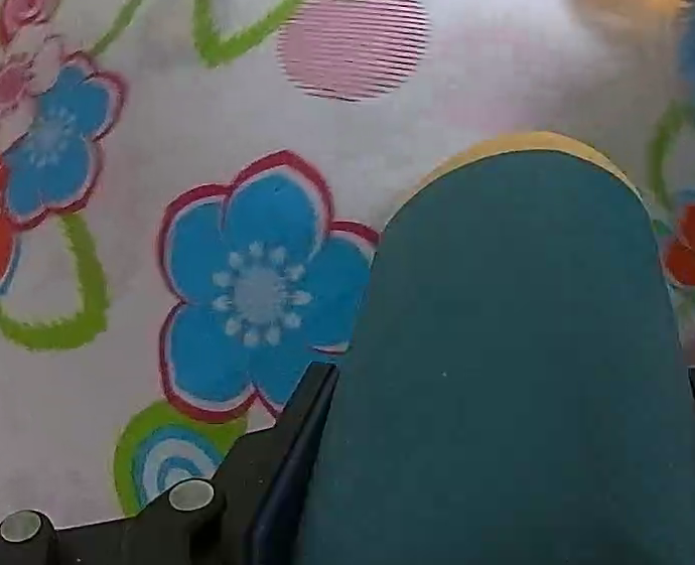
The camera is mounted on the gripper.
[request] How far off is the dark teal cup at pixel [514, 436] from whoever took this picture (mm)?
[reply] The dark teal cup at pixel [514, 436] sits about 75 mm away.
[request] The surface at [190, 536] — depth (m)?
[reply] 0.077 m.
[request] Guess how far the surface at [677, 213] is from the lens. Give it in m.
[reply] Around 0.165 m.
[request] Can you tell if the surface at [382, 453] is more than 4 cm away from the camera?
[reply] yes
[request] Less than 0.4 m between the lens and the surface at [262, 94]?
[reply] yes
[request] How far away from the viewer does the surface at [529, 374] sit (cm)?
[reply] It's about 8.1 cm away.
